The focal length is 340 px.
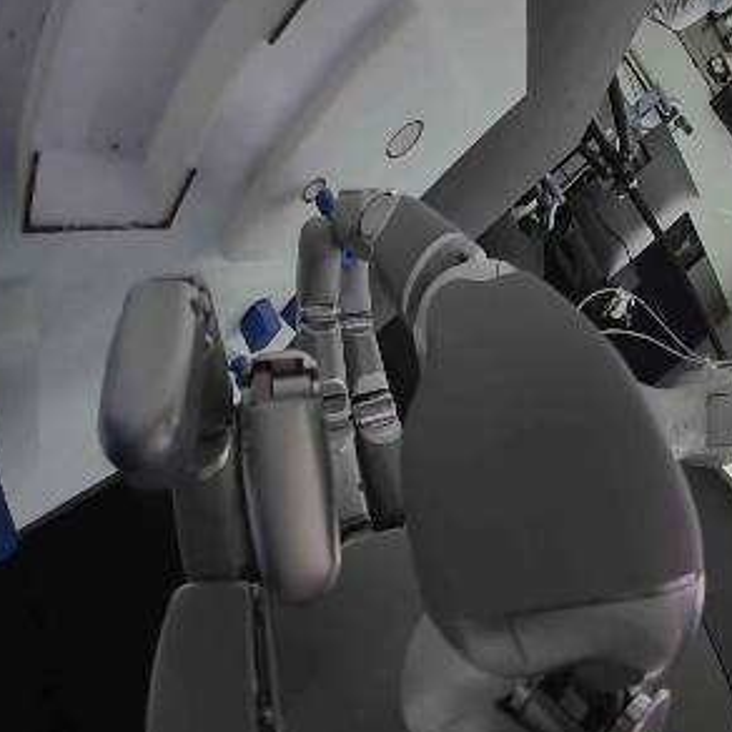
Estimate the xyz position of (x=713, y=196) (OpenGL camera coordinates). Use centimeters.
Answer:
(313.4, 121.5, -181.8)

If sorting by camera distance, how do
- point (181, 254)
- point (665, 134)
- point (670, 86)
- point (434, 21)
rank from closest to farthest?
point (434, 21) < point (181, 254) < point (665, 134) < point (670, 86)

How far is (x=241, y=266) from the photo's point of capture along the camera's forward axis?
0.157 metres

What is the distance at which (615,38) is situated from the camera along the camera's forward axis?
0.632 feet

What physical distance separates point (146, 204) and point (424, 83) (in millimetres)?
117

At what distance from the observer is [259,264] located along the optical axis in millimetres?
166

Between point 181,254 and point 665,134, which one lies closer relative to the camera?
point 181,254

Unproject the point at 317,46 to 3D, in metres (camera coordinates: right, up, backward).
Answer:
(-0.018, 0.076, -0.084)

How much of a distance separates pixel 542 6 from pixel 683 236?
11.921 ft

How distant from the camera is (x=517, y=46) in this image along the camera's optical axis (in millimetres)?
138

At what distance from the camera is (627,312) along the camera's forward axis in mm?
2227

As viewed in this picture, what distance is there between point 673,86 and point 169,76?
3655 mm

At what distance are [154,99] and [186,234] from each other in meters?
0.069

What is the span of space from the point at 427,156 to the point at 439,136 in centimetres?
1.3

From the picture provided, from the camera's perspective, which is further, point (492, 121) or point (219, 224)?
point (492, 121)

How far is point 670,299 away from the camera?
7.061 ft

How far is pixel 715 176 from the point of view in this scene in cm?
173.1

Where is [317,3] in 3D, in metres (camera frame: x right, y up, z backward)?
(-0.018, 0.078, -0.071)

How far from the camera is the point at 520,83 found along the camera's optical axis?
0.178 m

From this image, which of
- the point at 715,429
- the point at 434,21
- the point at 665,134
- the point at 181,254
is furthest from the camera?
the point at 665,134

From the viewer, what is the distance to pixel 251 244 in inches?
5.70

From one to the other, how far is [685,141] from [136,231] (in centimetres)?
370.7

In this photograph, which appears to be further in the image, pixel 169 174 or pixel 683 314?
pixel 683 314
